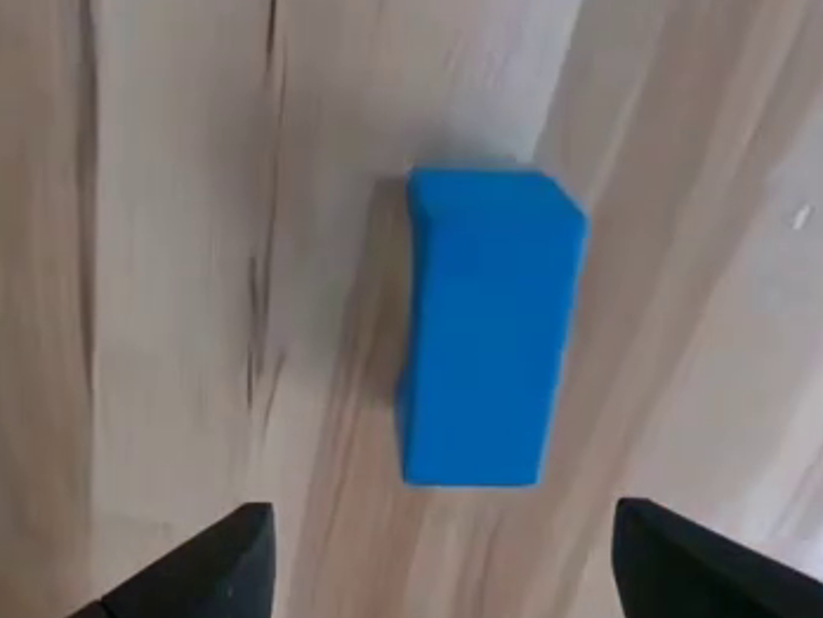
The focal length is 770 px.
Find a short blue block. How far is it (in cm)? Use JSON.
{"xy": [489, 324], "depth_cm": 14.7}
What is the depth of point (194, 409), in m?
0.190
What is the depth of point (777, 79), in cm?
15.7
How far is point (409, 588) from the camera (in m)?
0.226
